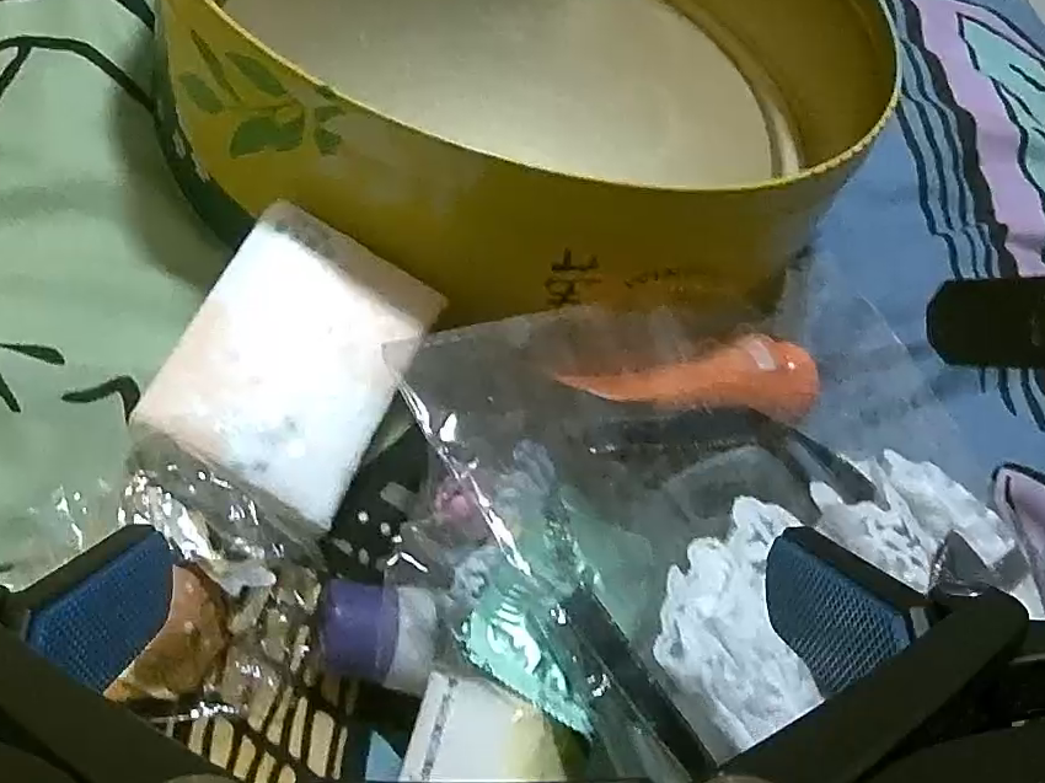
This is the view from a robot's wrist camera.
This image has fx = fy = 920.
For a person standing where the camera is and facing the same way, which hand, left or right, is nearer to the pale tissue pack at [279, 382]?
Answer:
Left.
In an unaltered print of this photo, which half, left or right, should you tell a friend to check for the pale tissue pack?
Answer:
Left.
